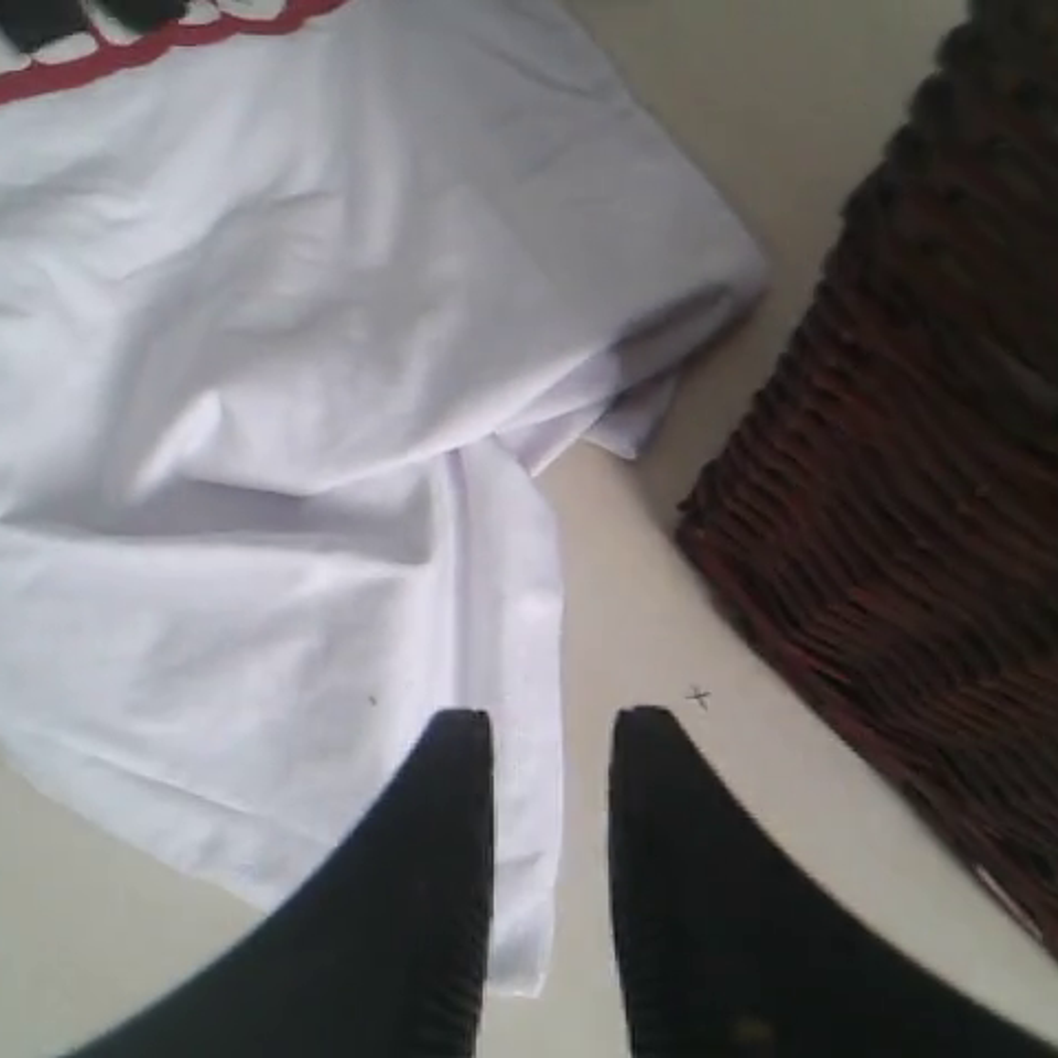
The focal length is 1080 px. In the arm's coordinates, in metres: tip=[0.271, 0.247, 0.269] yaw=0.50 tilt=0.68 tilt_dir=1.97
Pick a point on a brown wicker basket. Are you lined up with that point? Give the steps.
Brown wicker basket: pixel (973, 516)
Where the gripper would land if lowered straight down: (468, 825)
Gap right in the image ≈ 0.117 m
Gap up in the image ≈ 0.072 m
Image right, in the arm's axes = (cos(yaw), sin(yaw)) = (cos(0.50), sin(0.50)) = (0.878, 0.479)
Image up, in the arm's axes = (-sin(yaw), cos(yaw)) = (-0.479, 0.878)
Move = gap right * image right + gap up * image up = 0.117 * (0.878, 0.479) + 0.072 * (-0.479, 0.878) = (0.068, 0.119) m
Goal = tip + move = (0.271, 0.247) + (0.068, 0.119) = (0.339, 0.366) m
Distance to move = sqrt(0.068^2 + 0.119^2) = 0.137 m
Lined up (within 0.02 m)? 0.137 >= 0.02, so no
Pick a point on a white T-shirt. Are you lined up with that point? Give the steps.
White T-shirt: pixel (232, 325)
Where the gripper would land if lowered straight down: (468, 825)
Gap right in the image ≈ -0.100 m
Gap up in the image ≈ 0.189 m
Image right, in the arm's axes = (cos(yaw), sin(yaw)) = (cos(0.50), sin(0.50)) = (0.878, 0.479)
Image up, in the arm's axes = (-sin(yaw), cos(yaw)) = (-0.479, 0.878)
Move = gap right * image right + gap up * image up = -0.100 * (0.878, 0.479) + 0.189 * (-0.479, 0.878) = (-0.178, 0.118) m
Goal = tip + move = (0.271, 0.247) + (-0.178, 0.118) = (0.093, 0.365) m
Distance to move = sqrt((-0.178)^2 + 0.118^2) = 0.214 m
Lined up (within 0.02 m)? 0.214 >= 0.02, so no
